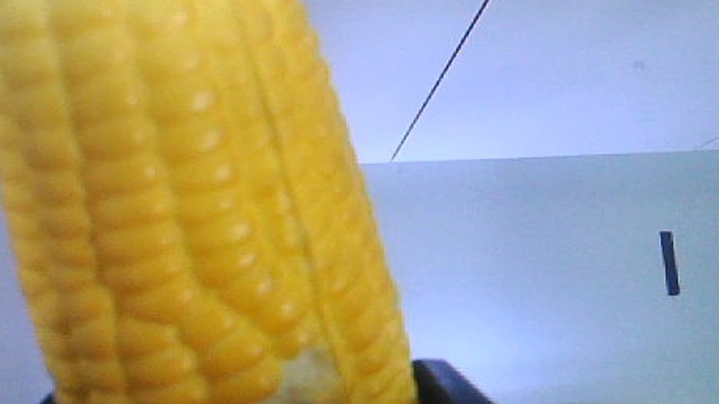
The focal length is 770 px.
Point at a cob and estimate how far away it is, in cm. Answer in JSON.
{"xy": [205, 282], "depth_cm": 8.4}
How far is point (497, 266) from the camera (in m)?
1.112
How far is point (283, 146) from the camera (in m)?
0.088
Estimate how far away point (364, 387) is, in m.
0.091
